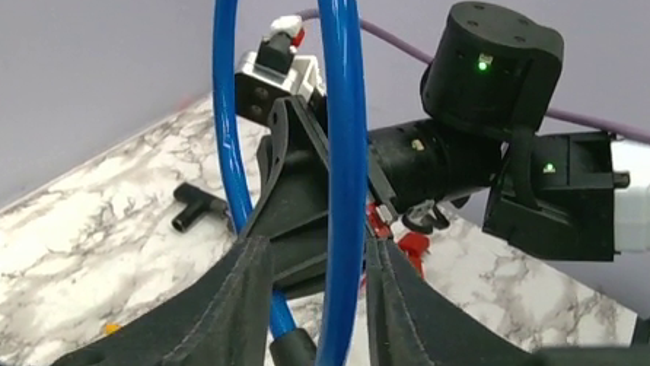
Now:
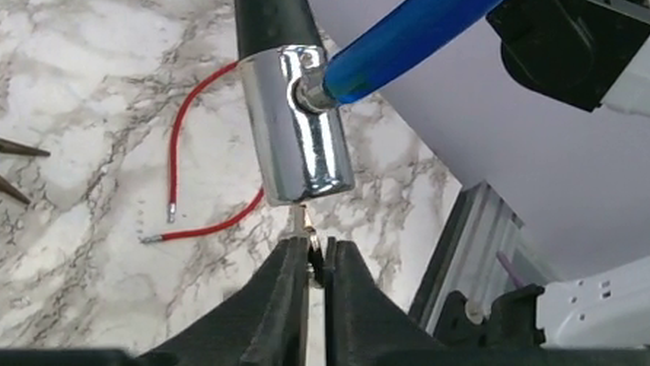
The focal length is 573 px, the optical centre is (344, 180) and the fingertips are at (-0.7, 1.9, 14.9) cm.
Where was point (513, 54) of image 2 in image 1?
[519, 245]
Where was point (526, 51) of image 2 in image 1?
[523, 241]
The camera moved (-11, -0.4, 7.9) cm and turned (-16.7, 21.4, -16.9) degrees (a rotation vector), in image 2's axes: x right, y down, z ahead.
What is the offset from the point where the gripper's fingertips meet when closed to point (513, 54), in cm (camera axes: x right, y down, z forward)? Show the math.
Same point in image 1: (519, 245)
Lens distortion: small
Corrected for the turn = (519, 245) rotated by (16.7, -21.4, 16.9) degrees = (301, 93)
Parallax in x = 301 - 513 = -212 px
Pixels from centre = 301 - 344 = -43 px
Depth = (focal length × move right - pixels from centre × move ahead) / parallax = (573 × (-11) - (-43) × 7.9) / (-212) = (-6303 - (-339.7)) / (-212) = -5963.3 / (-212) = 28.1 cm
Right of the camera = (x - centre x) × depth / focal length = (513 - 344) × 28.1 / 573 = 8.3 cm
Down from the camera = (y - centre y) × depth / focal length = (54 - 180) × 28.1 / 573 = -6.2 cm
From the fingertips = (right, down, depth) - fingertips = (8.3, -6.2, 28.1) - (-0.7, 1.9, 14.9) = (9.0, -8.1, 13.2) cm
Between the fingers? no
